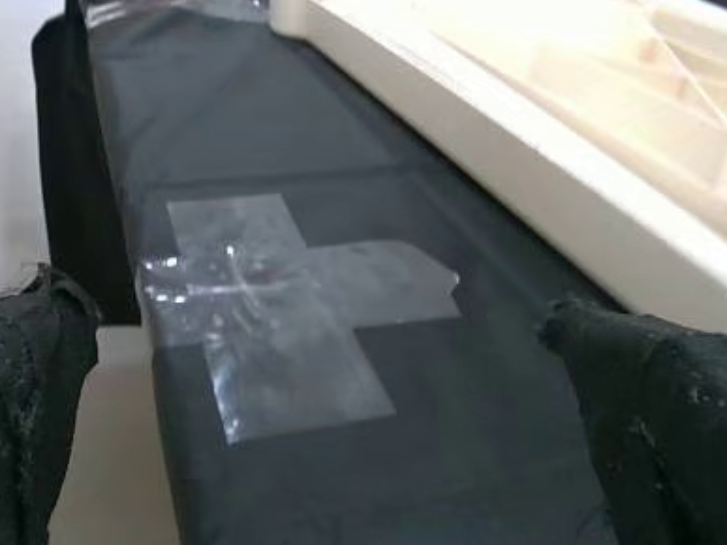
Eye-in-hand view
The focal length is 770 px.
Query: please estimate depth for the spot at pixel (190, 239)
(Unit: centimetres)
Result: 32.7 centimetres
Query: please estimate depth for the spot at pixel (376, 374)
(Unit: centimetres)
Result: 26.6 centimetres
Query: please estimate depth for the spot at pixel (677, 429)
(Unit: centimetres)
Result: 8.1 centimetres
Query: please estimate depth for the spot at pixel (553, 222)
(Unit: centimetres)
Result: 34.8 centimetres
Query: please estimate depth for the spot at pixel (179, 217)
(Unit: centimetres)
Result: 34.2 centimetres
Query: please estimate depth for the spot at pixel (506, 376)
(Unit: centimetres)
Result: 27.3 centimetres
